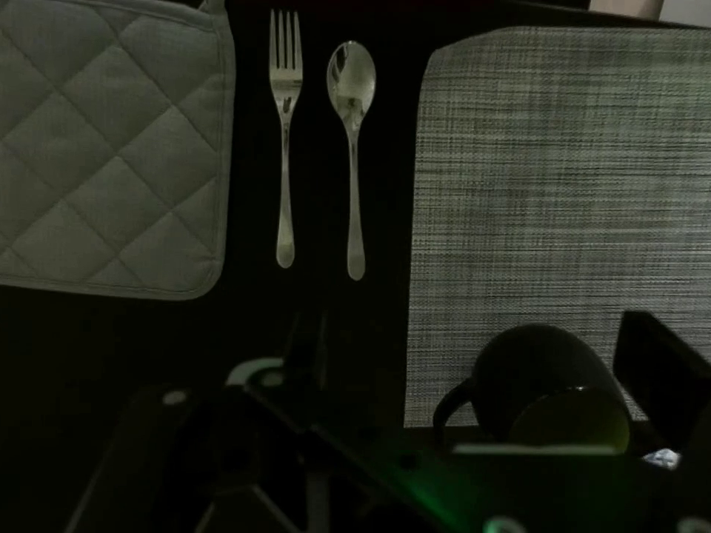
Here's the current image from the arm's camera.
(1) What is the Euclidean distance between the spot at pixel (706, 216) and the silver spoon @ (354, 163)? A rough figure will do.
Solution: Best guess: 283 millimetres.
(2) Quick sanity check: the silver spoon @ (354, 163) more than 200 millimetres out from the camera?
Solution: yes
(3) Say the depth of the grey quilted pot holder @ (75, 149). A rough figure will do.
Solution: It's 382 millimetres away.
